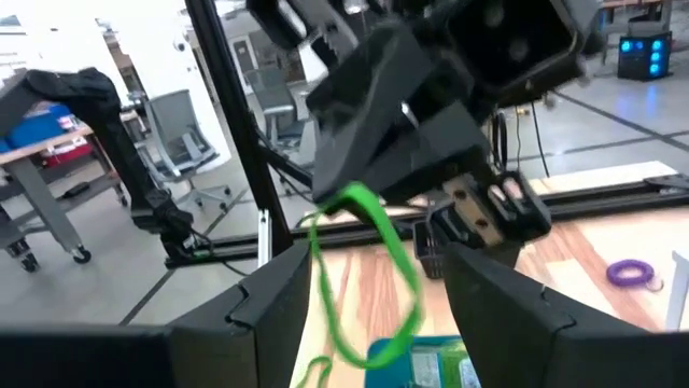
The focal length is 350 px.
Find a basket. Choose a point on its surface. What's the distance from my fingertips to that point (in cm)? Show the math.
Where the fingertips would meet: at (379, 255), depth ~ 10.9 cm
Basket: at (434, 273), depth ~ 54.2 cm
Ahead = object depth - fingertip depth = 54.2 - 10.9 = 43.3 cm
Right of the fingertips ~ 12.7 cm
Down from the fingertips ~ 10.1 cm
Straight-line distance = sqrt(ahead**2 + right**2 + down**2) = sqrt(43.3**2 + 12.7**2 + 10.1**2) = 46.2 cm
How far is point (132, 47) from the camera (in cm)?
347.1
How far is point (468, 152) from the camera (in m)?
0.150
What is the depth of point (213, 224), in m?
3.106
